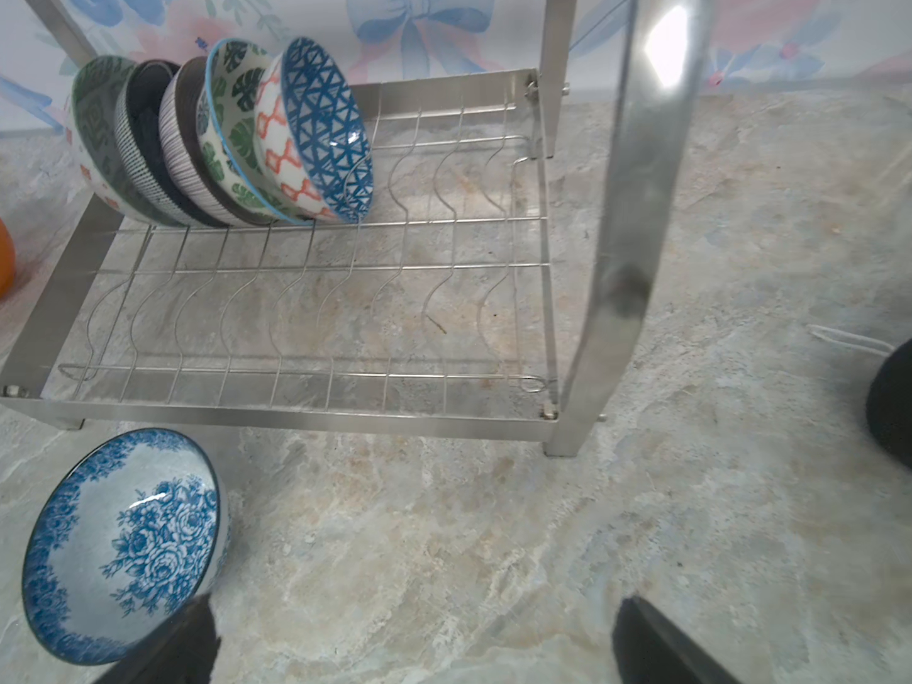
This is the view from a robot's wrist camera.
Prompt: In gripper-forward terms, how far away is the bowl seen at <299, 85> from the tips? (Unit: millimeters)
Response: 299 millimeters

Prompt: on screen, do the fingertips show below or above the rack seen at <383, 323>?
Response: below

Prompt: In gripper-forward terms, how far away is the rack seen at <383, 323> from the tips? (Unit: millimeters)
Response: 262 millimeters

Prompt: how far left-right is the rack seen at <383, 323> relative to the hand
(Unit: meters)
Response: 0.022 meters to the left

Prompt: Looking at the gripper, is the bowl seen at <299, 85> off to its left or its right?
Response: left

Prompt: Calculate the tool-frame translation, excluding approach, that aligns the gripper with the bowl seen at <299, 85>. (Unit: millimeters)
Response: 79 millimeters to the left; 127 millimeters up

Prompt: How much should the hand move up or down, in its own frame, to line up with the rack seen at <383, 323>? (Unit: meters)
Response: 0.030 meters down

